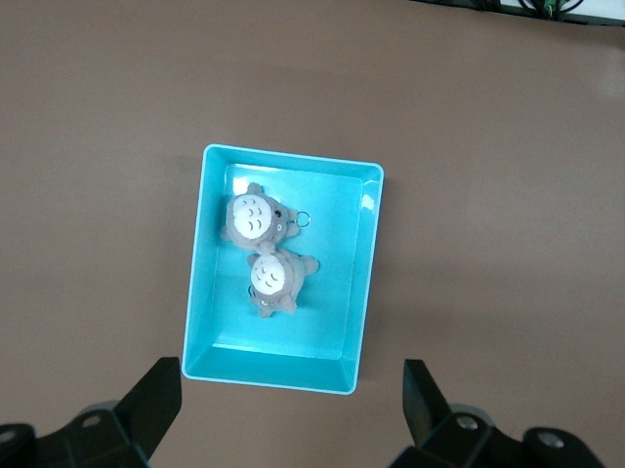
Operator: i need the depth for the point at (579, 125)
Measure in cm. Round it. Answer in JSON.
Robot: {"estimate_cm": 62}
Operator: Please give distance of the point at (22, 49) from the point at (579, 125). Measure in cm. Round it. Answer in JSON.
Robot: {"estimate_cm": 89}
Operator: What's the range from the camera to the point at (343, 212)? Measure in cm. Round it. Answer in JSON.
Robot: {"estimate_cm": 61}
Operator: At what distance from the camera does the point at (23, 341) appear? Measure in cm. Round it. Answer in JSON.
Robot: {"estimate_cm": 61}
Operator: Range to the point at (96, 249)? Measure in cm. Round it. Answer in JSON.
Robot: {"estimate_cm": 60}
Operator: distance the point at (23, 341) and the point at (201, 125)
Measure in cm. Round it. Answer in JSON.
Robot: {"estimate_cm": 45}
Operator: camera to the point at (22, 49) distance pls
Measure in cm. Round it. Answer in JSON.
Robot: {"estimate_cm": 58}
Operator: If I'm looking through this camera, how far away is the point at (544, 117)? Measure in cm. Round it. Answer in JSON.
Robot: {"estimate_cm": 61}
